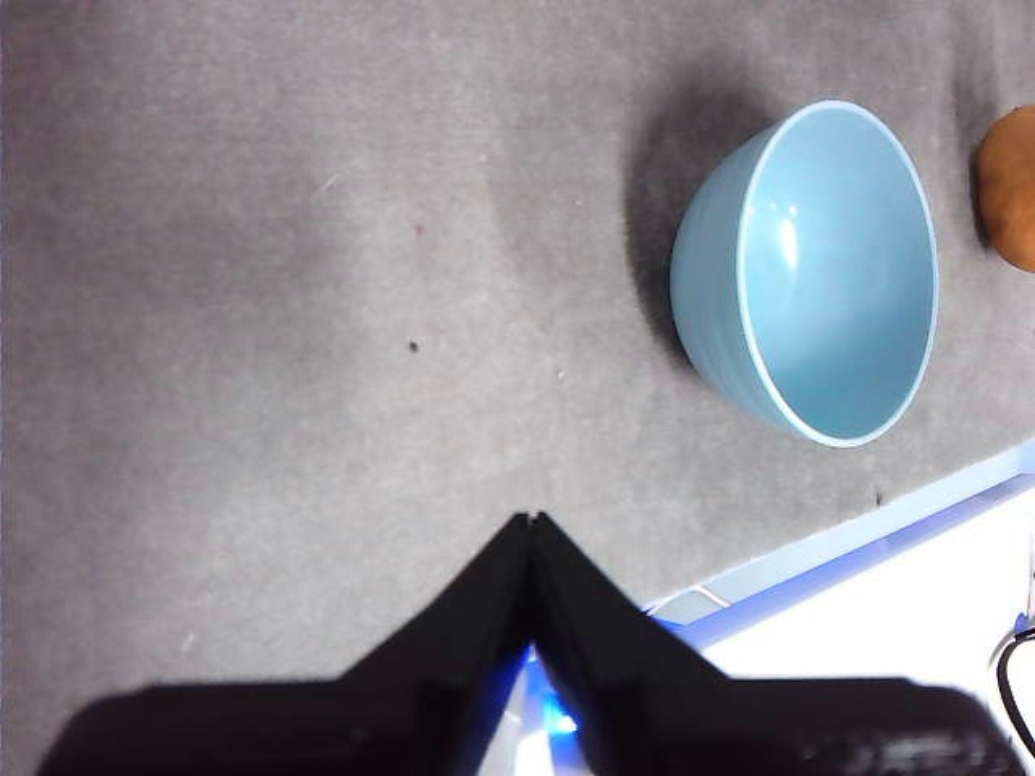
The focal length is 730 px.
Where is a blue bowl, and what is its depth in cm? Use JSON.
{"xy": [806, 259], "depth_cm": 32.2}
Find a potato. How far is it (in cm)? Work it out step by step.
Location: (1008, 146)
Endpoints: (1005, 115), (1005, 259)
Size in the image = 259 - 115 = 144 px
Physical size ≈ 8.0 cm
Distance = focal length × physical size / size in the image = 730 × 8.0 / 144 = 40.6 cm
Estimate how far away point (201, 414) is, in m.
0.192
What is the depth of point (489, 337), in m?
0.242
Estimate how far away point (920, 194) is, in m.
0.287
